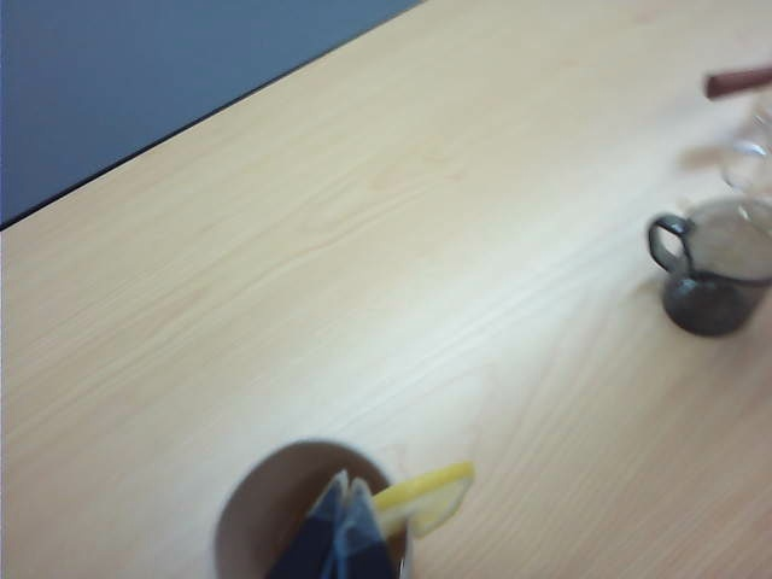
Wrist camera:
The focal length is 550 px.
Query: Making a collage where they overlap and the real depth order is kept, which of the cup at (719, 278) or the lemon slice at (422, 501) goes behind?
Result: the cup
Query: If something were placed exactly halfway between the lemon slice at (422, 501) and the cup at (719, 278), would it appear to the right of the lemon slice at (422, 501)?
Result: yes
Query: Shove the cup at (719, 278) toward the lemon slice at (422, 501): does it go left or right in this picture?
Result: left
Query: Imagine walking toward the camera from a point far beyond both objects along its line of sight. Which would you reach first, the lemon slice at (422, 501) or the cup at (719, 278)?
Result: the cup
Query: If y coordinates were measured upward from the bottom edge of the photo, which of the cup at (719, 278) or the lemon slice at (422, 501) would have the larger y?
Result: the cup
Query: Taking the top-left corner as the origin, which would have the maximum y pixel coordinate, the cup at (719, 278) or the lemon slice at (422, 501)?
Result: the lemon slice
